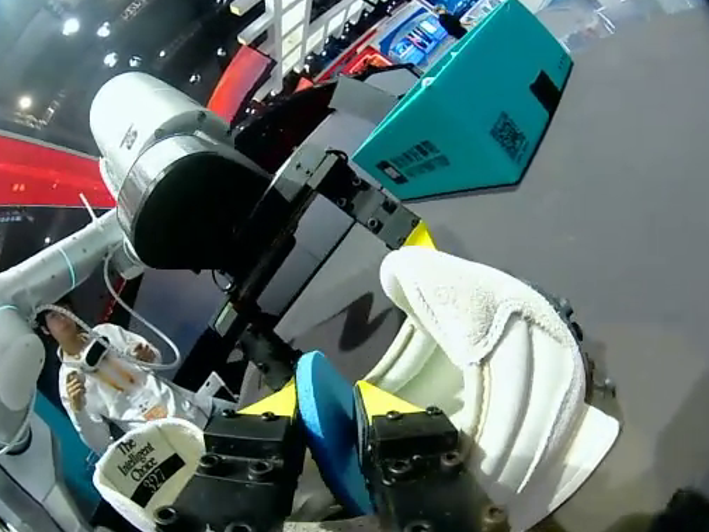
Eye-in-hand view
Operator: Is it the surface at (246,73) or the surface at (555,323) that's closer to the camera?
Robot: the surface at (555,323)
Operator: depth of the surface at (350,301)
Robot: 19 inches
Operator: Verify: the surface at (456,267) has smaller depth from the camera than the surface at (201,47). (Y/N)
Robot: Y
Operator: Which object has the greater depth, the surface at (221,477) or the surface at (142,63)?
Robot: the surface at (142,63)
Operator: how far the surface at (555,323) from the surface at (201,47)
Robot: 277 inches
